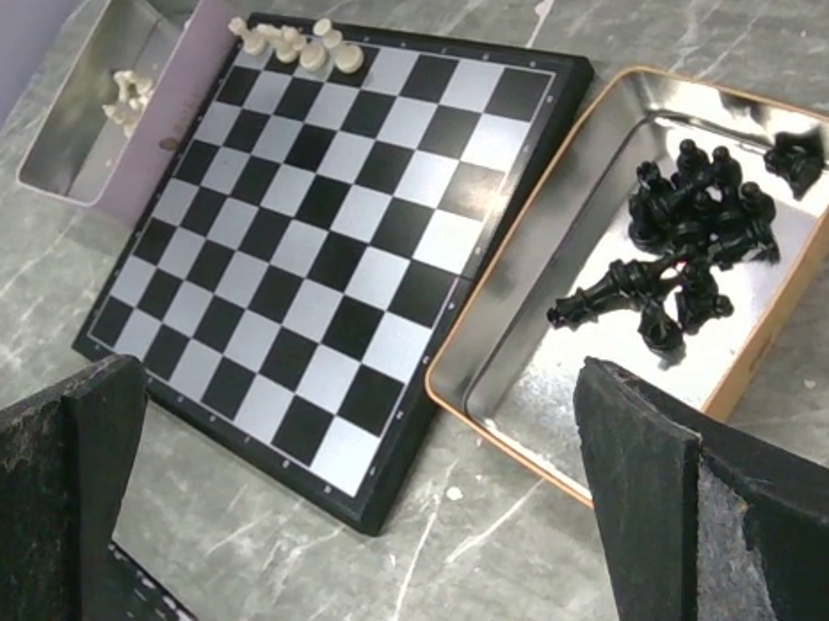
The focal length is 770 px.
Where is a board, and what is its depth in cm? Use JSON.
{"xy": [287, 285], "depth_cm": 47.2}
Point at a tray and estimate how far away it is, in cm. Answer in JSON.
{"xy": [507, 363], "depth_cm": 40.1}
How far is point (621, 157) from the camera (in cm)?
41.2
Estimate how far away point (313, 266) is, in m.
0.466
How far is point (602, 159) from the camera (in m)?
0.412
